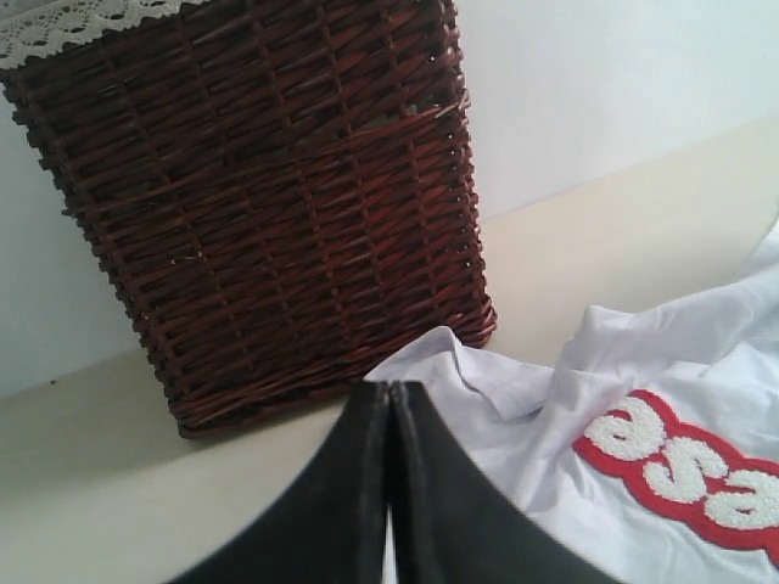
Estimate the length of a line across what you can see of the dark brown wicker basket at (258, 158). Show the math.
Real size ≈ 27.0 cm
Edges: (96, 256), (465, 130)
Size in pixels = √((465 - 96)² + (256 - 130)²) = 390 px
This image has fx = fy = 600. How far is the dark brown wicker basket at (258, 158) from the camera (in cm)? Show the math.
Depth = focal length × real size / size in pixels = 600 × 27.0 / 390 = 41.5 cm
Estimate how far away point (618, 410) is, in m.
0.399
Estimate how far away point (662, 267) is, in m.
0.539
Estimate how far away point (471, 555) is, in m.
0.063
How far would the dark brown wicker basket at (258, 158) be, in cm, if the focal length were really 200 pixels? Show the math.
Depth = focal length × real size / size in pixels = 200 × 27.0 / 390 = 13.8 cm
